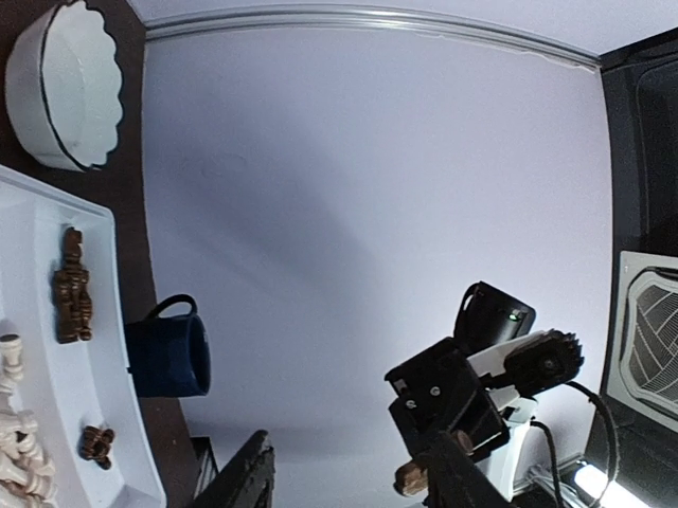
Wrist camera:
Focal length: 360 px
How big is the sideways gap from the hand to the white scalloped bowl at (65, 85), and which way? Left: 24.1 centimeters
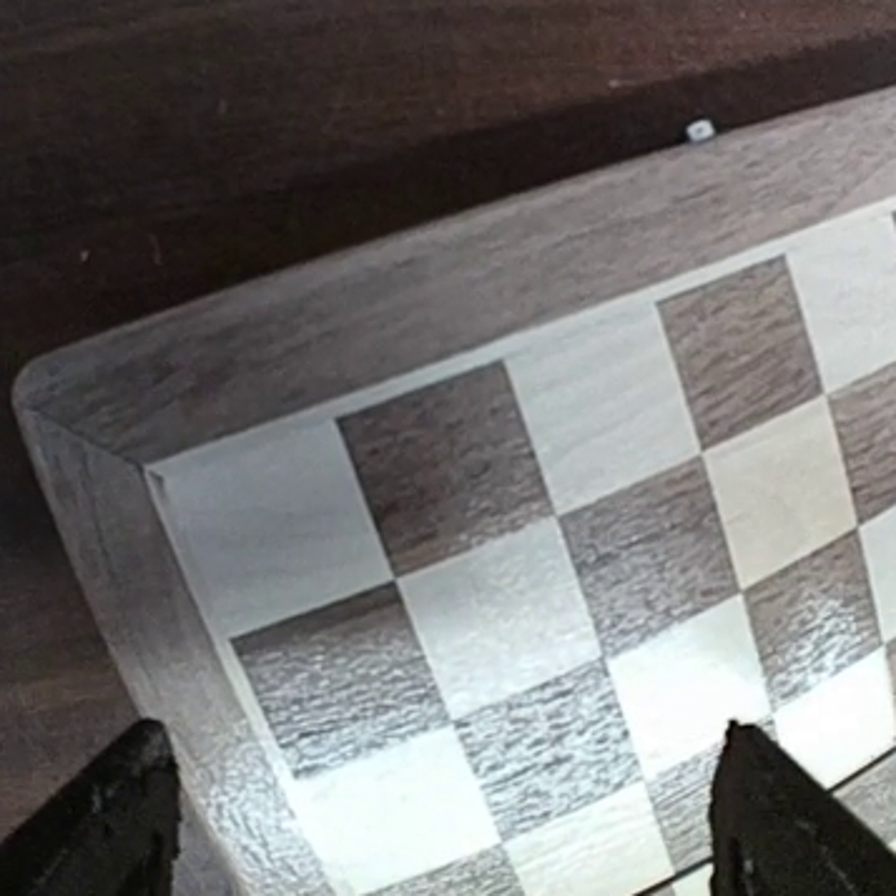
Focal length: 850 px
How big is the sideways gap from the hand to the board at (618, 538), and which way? Right: 3.1 centimeters
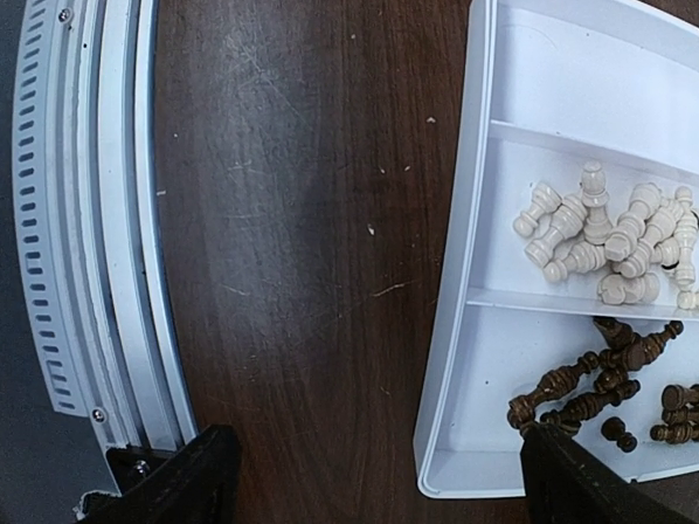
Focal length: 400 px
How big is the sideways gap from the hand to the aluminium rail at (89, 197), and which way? Left: 17.7 centimeters
